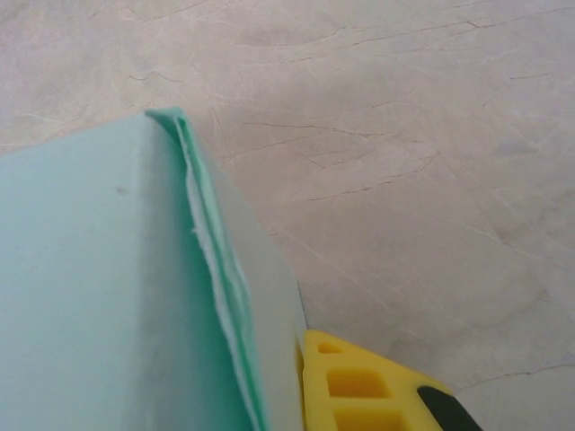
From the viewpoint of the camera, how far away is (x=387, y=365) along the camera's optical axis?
0.071 metres

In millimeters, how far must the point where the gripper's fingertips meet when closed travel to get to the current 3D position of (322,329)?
35

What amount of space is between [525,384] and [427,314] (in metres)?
0.034

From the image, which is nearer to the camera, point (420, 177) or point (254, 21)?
point (420, 177)

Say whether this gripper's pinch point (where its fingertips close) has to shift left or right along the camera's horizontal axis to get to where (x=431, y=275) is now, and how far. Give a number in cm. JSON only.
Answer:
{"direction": "right", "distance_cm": 5.0}

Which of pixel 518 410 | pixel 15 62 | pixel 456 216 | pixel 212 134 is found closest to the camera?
pixel 518 410

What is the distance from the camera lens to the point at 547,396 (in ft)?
0.347

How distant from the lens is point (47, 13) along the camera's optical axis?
0.214 meters

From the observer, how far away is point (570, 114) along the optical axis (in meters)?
0.130

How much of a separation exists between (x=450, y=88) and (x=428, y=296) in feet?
0.279

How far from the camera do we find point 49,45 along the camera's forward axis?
0.205 m

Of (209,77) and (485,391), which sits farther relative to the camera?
(209,77)

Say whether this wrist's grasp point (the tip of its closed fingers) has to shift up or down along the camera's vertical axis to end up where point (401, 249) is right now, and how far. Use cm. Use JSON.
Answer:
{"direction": "up", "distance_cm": 2.3}

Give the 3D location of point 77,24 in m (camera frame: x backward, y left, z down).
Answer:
(-0.205, 0.121, -0.113)

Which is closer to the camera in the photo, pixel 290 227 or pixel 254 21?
pixel 290 227

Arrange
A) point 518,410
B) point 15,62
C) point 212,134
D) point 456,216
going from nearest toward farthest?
point 518,410
point 456,216
point 212,134
point 15,62

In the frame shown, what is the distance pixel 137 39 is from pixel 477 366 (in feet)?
0.715

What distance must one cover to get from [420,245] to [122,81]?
166 mm

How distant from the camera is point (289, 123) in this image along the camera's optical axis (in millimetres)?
154

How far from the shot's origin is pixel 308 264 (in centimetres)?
13.3

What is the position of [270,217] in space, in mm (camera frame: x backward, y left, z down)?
(-142, 5, 0)

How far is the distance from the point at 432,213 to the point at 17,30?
26.0 cm

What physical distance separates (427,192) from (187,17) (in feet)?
0.507

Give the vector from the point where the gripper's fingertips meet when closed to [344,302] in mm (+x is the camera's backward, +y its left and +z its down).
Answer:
(-34, -20, -4)

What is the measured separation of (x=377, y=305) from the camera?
12.4 centimetres

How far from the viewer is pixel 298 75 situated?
16.1cm

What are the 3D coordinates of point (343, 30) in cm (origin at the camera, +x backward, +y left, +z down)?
(-16.4, -2.8, -8.7)
